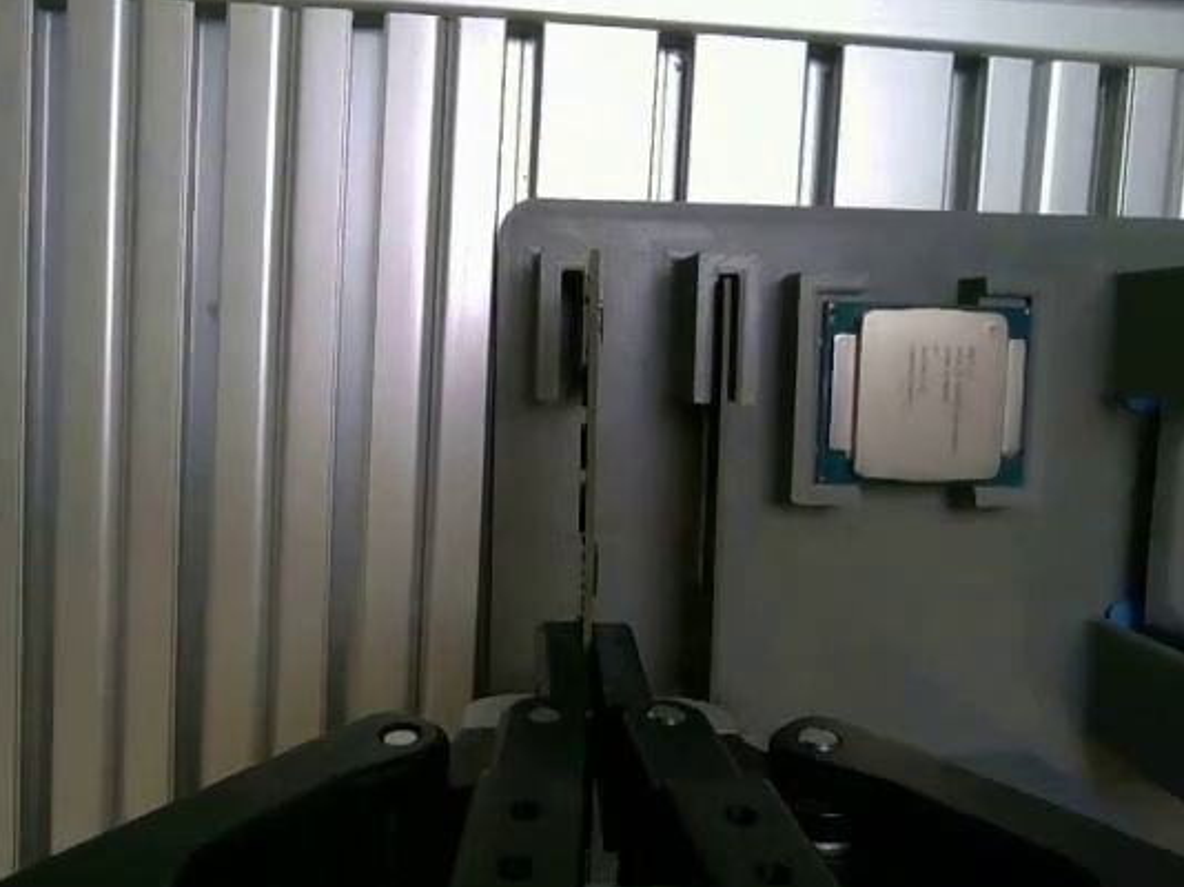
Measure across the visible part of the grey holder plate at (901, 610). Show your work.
Real span ≈ 16.8 cm
Opposite edges: (492, 519), (1128, 540)
Span in pixels = √((1128 − 492)² + (540 − 519)²) = 636 px
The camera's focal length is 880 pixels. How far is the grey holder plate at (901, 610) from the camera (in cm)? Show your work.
Depth = focal length × real span / span in pixels = 880 × 16.8 / 636 = 23.2 cm
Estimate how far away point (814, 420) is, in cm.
21.4
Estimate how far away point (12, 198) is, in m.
0.22
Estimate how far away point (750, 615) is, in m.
0.23
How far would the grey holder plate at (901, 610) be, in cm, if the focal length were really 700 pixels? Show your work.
Depth = focal length × real span / span in pixels = 700 × 16.8 / 636 = 18.5 cm
